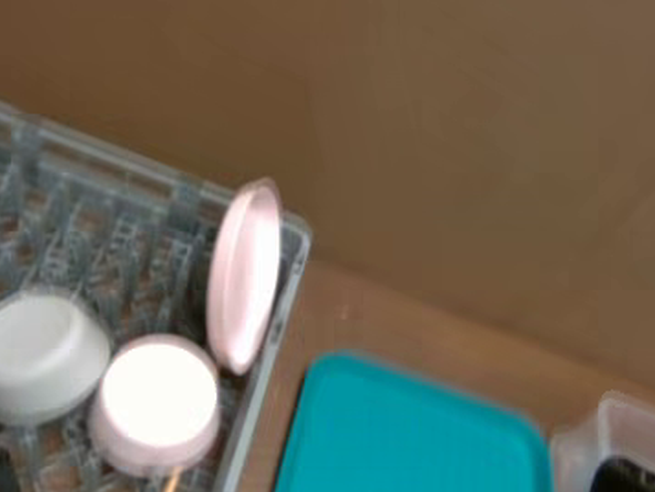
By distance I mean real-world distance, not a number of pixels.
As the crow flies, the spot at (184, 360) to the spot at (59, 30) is 39.8 cm.
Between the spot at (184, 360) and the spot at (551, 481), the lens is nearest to the spot at (184, 360).
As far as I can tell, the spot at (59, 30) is 65.1 cm from the camera.
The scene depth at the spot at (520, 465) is 68.2 cm.
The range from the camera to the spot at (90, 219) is 69.3 cm.
